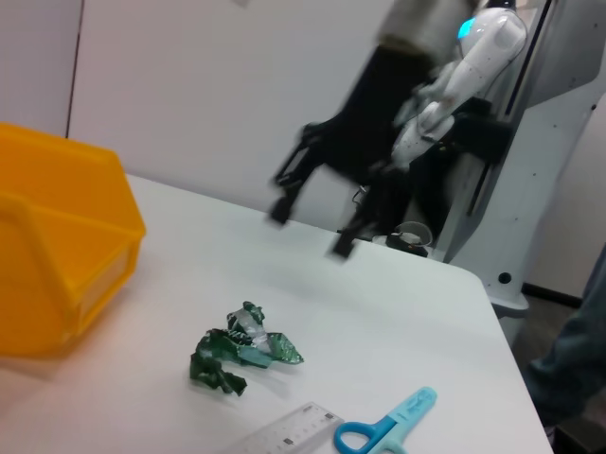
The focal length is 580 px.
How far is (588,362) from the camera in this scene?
4.904 feet

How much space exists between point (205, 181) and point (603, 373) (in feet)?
4.040

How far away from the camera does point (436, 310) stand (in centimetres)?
63.5

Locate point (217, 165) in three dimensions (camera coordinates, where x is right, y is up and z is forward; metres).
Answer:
(-0.111, 0.089, 0.808)

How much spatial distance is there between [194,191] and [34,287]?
47.5cm

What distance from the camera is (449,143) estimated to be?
1984 mm

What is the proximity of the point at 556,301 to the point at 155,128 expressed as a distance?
8.707 ft

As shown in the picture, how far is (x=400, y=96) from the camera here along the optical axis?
46.0 cm

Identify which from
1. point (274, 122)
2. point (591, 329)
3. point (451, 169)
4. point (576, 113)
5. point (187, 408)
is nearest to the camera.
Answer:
point (187, 408)

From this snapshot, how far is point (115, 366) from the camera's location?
410 millimetres

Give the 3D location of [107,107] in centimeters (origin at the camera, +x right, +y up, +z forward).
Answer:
(-25.9, 16.8, 79.6)

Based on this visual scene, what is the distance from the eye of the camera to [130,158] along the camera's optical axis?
817 mm

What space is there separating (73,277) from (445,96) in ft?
5.341

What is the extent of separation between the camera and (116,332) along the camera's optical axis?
448mm

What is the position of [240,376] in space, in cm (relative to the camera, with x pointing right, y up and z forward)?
(-3.9, -10.3, 40.3)

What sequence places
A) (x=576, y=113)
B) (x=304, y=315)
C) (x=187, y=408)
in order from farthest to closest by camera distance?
(x=576, y=113) → (x=304, y=315) → (x=187, y=408)

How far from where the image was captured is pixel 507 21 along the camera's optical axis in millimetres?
1748

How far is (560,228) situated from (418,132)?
128.3 cm

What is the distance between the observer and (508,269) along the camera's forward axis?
2.061m

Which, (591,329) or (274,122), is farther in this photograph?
(591,329)

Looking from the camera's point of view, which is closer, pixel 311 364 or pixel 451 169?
pixel 311 364

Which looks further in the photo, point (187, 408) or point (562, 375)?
point (562, 375)

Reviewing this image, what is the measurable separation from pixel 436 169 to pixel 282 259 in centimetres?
171.9
